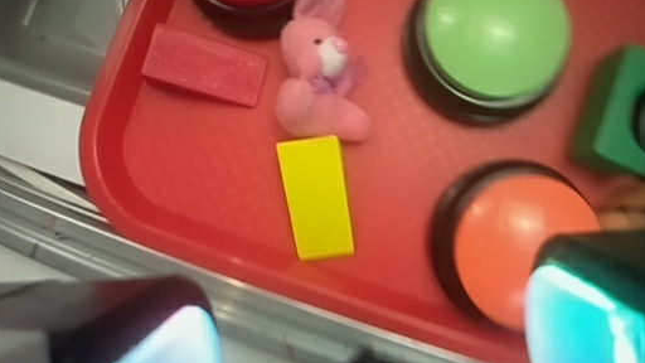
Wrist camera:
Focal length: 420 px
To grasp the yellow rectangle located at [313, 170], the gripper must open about 2.9 cm.
